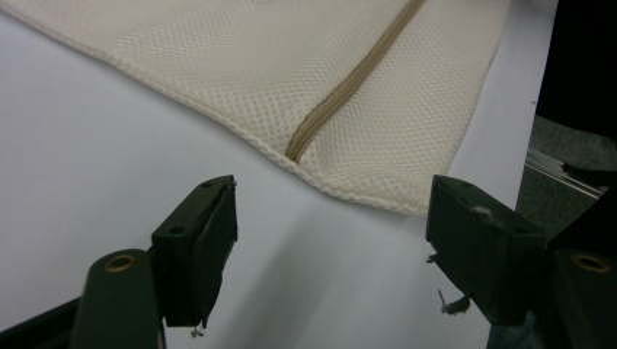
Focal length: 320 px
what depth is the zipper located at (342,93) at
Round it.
~19 centimetres.
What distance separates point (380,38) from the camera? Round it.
~23 centimetres.
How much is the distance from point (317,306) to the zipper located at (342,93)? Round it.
~12 centimetres.
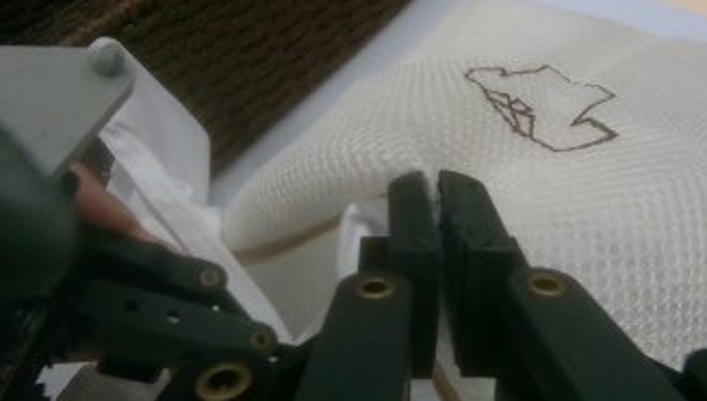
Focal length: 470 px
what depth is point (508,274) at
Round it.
~8 centimetres.
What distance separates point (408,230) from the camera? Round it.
~9 centimetres.
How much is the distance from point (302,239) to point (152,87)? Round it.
~12 centimetres.
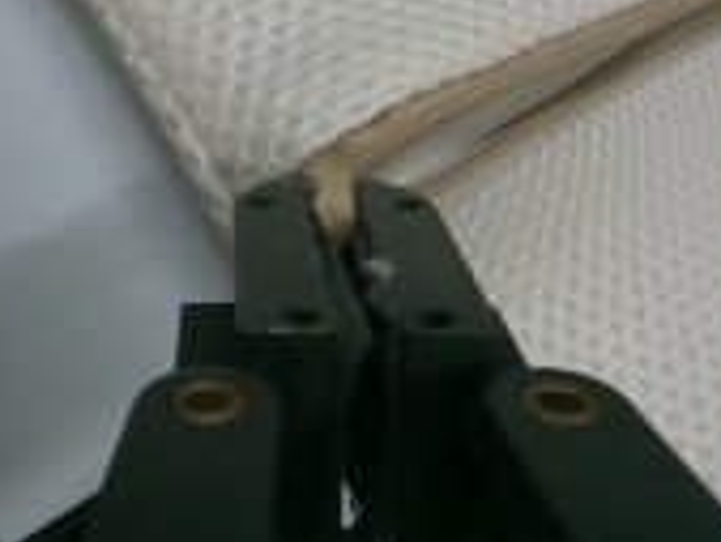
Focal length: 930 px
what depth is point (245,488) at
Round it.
~6 centimetres.
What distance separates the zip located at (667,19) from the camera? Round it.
~18 centimetres.
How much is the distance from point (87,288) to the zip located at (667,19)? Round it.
~12 centimetres.
